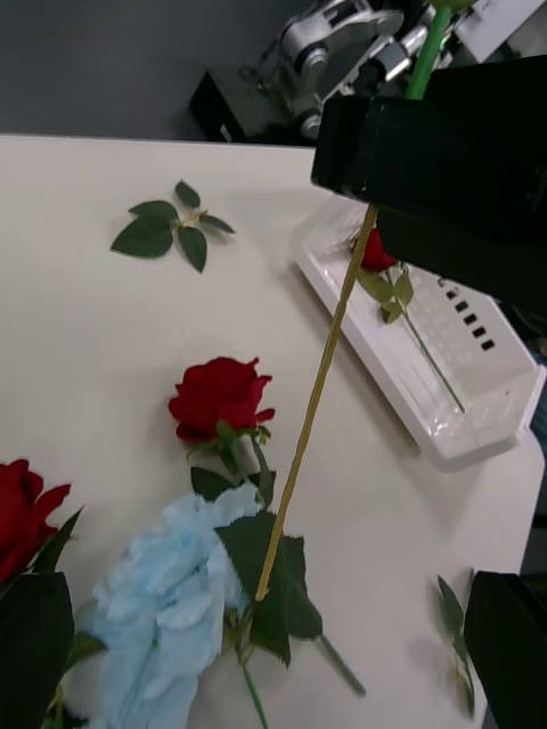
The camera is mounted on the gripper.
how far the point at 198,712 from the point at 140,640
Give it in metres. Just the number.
0.096
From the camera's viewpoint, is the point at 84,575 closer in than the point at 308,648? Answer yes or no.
yes
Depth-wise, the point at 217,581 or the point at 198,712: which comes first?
point at 217,581
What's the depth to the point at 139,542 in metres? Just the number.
0.302
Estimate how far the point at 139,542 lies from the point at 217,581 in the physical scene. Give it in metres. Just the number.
0.082
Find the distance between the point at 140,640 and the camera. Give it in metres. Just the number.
0.242
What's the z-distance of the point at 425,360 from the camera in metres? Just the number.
0.690
